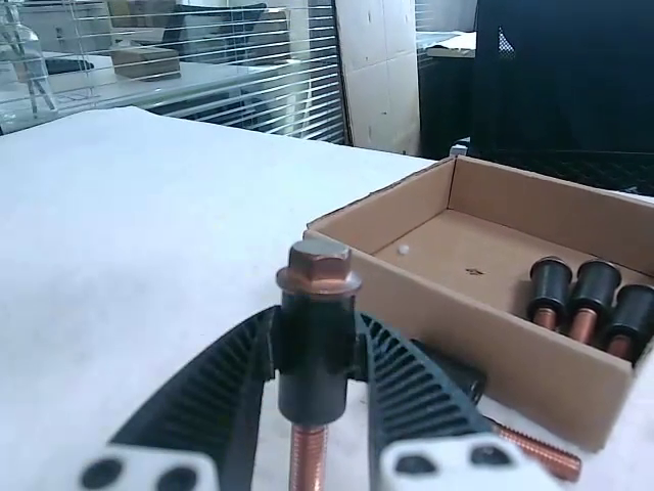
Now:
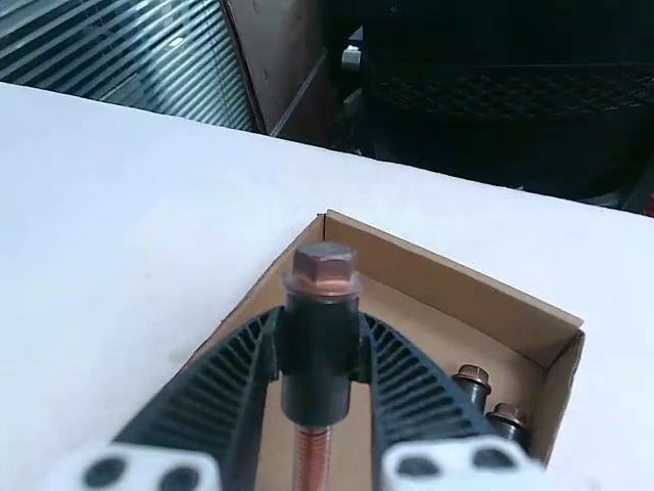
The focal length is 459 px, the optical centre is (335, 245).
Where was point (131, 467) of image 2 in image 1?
on the gripper
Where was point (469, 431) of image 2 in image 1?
on the gripper
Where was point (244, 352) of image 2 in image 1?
on the gripper
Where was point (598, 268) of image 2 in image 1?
out of view
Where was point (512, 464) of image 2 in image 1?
on the gripper
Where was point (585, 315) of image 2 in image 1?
out of view
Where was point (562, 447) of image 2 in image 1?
out of view
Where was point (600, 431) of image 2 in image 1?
out of view
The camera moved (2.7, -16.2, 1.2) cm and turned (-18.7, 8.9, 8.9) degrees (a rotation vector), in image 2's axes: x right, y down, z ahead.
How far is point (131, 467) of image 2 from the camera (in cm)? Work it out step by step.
Same point in image 1: it moves with the camera, so can't triangulate
Depth by eye ≈ 7.3 cm
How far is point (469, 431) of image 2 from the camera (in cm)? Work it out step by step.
Same point in image 1: it moves with the camera, so can't triangulate
Depth by eye ≈ 8.6 cm
